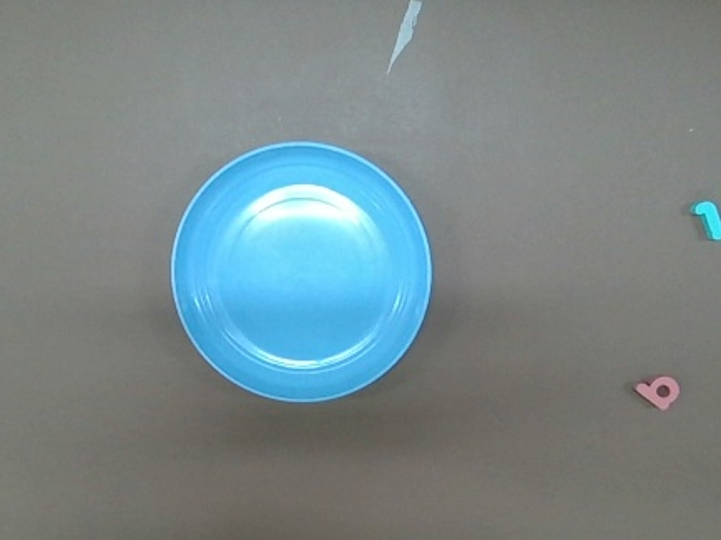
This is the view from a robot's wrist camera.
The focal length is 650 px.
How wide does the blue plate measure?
Measured across, the blue plate comes to 19.8 cm.
